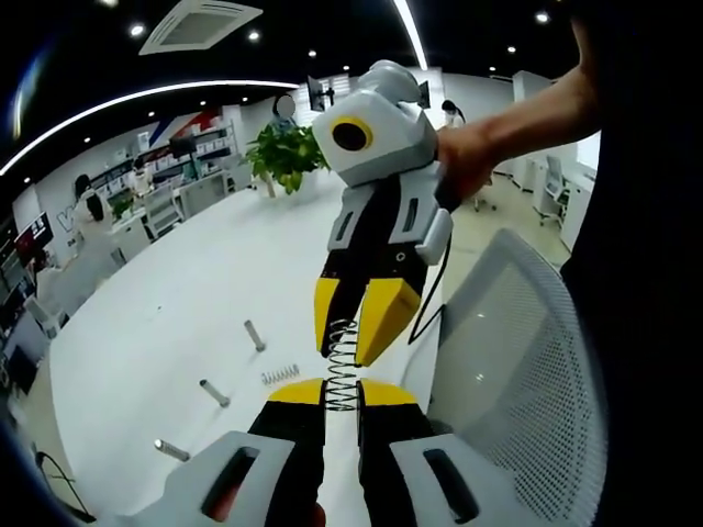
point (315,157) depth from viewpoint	76.7 cm
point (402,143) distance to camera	12.6 cm
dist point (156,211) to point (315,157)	268.9 cm
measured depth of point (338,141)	13.7 cm
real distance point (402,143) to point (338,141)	4.2 cm
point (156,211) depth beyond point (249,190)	83.5 cm
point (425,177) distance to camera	13.5 cm
